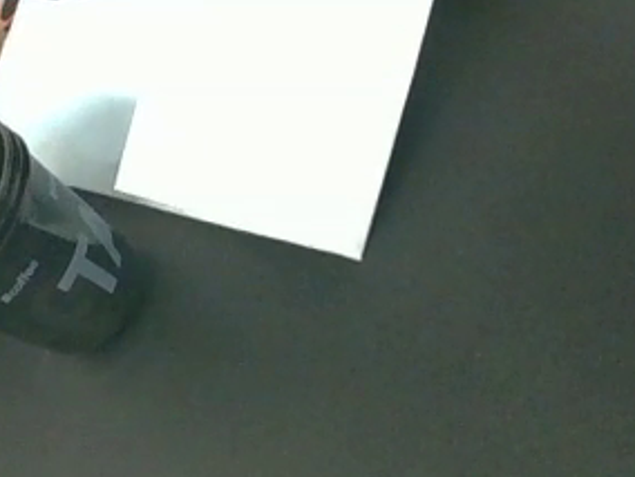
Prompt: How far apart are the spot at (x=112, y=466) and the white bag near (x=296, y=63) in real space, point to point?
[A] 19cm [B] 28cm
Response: A

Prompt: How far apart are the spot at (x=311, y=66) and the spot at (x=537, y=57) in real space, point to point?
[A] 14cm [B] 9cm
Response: B

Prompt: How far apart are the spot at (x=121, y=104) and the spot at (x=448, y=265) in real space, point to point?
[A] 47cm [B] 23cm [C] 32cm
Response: B

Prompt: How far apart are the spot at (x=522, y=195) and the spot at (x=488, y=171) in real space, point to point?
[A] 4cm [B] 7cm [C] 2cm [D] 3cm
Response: C

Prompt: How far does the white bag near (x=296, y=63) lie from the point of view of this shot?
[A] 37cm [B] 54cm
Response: A

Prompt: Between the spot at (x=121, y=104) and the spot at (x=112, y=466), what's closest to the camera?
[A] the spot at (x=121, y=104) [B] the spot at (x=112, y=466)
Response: B

